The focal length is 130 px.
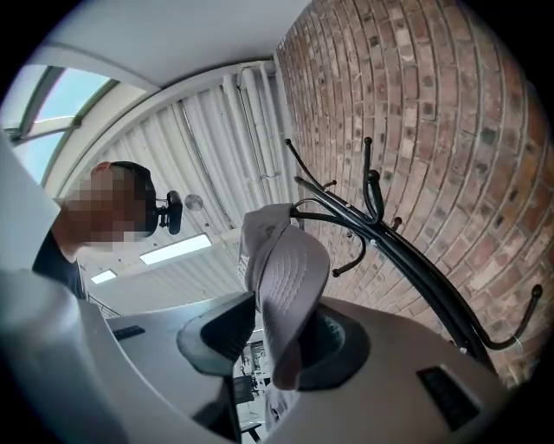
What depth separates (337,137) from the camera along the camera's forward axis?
1.966ft

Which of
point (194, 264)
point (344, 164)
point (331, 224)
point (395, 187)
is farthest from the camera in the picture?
point (194, 264)

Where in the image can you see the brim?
[291, 285]

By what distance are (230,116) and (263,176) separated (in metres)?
0.776

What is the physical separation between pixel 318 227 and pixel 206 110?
171.2 cm

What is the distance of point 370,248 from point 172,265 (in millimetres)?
2880

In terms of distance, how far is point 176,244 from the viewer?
1.414 metres

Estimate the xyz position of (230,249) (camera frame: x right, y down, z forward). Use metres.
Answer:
(-0.759, 0.405, 2.175)

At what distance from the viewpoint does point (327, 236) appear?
1.117 metres

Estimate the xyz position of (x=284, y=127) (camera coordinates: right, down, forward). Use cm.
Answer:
(9.0, -91.8, 106.3)

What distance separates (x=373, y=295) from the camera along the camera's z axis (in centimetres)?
65.4

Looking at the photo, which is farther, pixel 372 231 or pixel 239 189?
pixel 239 189

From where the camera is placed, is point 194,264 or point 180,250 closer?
point 180,250

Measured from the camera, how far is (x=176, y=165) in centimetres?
126.4

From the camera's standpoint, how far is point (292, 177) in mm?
1376

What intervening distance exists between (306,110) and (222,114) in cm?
94.1

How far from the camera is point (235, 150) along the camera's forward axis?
1.364 metres

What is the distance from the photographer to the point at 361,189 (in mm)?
578
